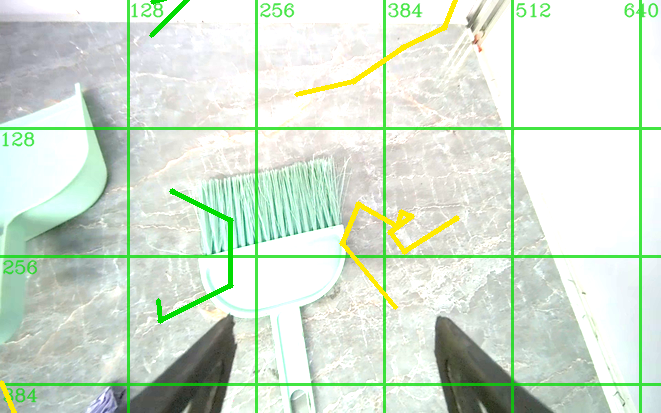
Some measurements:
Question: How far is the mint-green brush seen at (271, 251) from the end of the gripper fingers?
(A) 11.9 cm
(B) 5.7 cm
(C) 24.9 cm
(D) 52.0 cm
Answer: A

